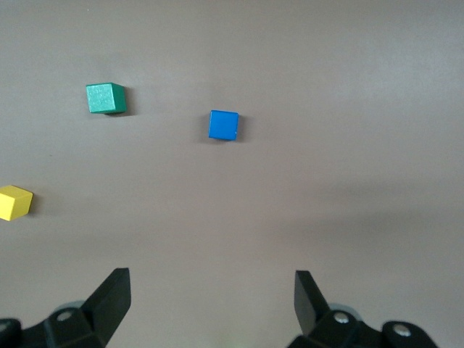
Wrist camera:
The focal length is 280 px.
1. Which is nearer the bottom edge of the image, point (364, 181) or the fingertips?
The fingertips are closer to the bottom edge than point (364, 181).
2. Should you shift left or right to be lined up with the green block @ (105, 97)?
From the hand's current position, the green block @ (105, 97) is to the left.
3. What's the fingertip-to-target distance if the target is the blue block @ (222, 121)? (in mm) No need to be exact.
The distance from the fingertips to the blue block @ (222, 121) is 367 mm.
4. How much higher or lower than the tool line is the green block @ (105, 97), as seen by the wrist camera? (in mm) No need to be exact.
In the eye-in-hand camera, the up/down gap between the gripper's aim and the green block @ (105, 97) is 159 mm up.
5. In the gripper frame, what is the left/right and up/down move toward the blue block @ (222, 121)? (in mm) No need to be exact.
To center the blue block @ (222, 121) on the tool axis, the gripper moves 5 mm left and 115 mm up.
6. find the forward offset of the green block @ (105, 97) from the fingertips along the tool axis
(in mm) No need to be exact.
In the pointing direction, the distance still to close between the jaws and the green block @ (105, 97) is 359 mm.
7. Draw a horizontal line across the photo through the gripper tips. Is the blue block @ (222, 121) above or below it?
In the photo, the blue block @ (222, 121) is above the gripper tips.
